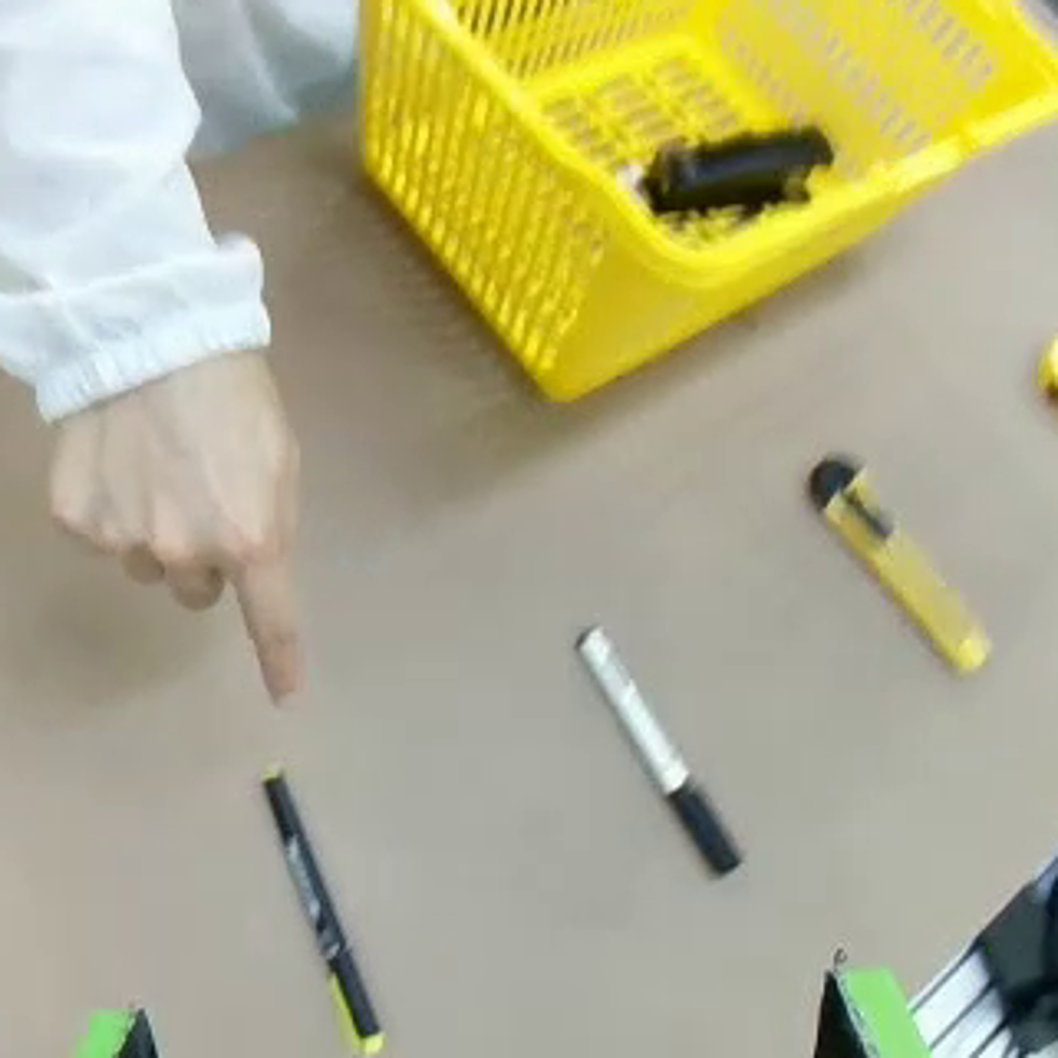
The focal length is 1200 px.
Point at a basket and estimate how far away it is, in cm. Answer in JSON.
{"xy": [578, 11], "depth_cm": 63.4}
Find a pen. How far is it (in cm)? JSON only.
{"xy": [598, 657], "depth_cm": 57.6}
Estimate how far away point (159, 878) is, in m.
0.513
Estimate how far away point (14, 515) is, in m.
0.547
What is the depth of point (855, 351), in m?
0.675
